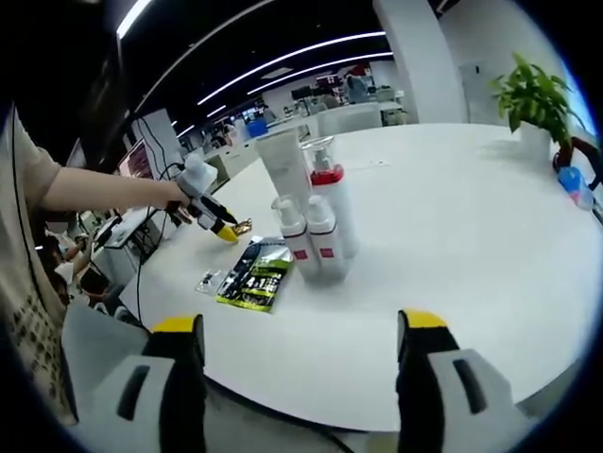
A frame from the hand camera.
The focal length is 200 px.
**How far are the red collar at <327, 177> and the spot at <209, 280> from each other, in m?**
0.29 meters

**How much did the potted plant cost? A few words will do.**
Can't tell from the photo

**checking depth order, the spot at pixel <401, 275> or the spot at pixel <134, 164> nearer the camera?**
the spot at pixel <401, 275>

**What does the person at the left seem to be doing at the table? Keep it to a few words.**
Handling a small item with a gripper

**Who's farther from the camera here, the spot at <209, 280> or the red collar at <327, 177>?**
the spot at <209, 280>

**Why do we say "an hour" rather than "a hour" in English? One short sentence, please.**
The h in "hour" is silent, so the word starts with a vowel sound.

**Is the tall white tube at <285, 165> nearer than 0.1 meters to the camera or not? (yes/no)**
no

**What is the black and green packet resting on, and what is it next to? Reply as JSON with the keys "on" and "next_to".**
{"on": "white table", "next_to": "white bottles"}

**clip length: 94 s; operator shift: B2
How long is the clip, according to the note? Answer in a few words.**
94 s

